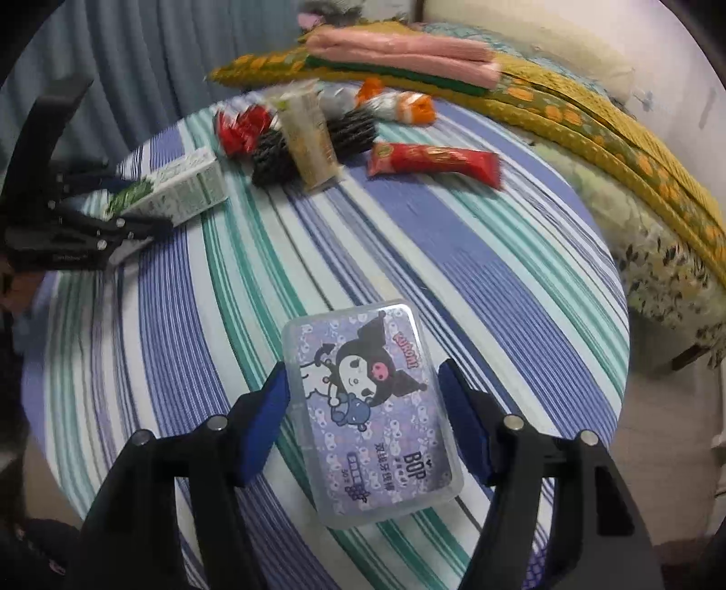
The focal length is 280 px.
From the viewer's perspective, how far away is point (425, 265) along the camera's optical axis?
18.5cm

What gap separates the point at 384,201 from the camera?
21.7cm

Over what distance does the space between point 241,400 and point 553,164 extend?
54.4 cm

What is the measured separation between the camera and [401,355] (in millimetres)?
111

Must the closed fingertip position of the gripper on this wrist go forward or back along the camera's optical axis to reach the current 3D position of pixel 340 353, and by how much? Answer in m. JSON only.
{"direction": "back", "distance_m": 0.018}

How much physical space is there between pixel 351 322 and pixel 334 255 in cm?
8.2

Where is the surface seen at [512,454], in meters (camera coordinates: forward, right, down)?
(0.060, 0.042, 0.043)

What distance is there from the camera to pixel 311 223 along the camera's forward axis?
20.2 cm

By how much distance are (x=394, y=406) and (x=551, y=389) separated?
115 mm

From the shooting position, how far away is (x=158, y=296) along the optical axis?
0.17 meters

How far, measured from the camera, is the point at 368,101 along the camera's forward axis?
29.1cm

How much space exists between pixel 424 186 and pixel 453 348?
14.8 cm

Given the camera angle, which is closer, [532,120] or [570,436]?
[570,436]

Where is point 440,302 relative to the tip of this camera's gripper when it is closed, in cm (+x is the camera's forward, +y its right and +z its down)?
(4.2, 4.8, -3.5)

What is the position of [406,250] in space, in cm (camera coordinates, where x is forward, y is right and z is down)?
(19.1, 3.1, -3.5)

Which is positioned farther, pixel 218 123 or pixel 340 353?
pixel 218 123

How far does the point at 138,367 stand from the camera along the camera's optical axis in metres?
0.14

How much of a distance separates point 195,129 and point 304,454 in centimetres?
45.1

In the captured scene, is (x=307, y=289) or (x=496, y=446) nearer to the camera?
(x=496, y=446)

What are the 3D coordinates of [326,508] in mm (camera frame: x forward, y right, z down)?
(85, -13, 80)

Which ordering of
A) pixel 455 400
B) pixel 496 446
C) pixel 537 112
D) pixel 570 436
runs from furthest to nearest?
pixel 537 112, pixel 570 436, pixel 455 400, pixel 496 446

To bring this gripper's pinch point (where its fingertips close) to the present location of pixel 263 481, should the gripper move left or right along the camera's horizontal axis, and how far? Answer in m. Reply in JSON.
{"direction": "left", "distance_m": 0.051}

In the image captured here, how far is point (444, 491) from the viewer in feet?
0.30

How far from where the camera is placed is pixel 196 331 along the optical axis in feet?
0.51

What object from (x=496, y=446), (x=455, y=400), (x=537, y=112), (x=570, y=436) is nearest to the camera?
(x=496, y=446)

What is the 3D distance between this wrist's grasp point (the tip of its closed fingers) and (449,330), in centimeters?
6.4

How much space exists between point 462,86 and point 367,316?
0.46 meters
